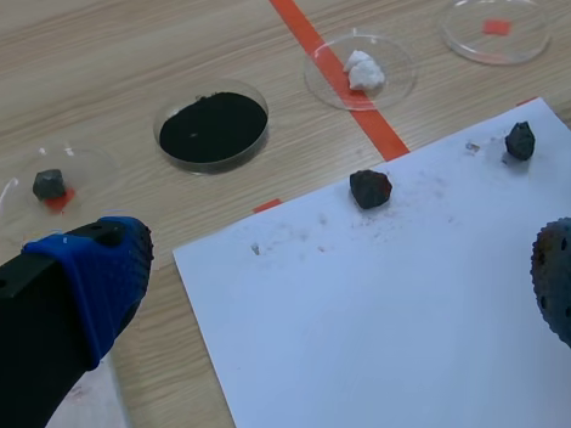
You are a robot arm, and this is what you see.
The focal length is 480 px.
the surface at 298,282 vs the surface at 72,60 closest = The surface at 298,282.
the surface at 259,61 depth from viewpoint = 42.8cm.
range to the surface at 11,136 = 40.1cm.
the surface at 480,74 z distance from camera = 39.6cm.
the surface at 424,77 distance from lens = 40.0cm.
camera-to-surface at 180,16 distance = 47.5cm.
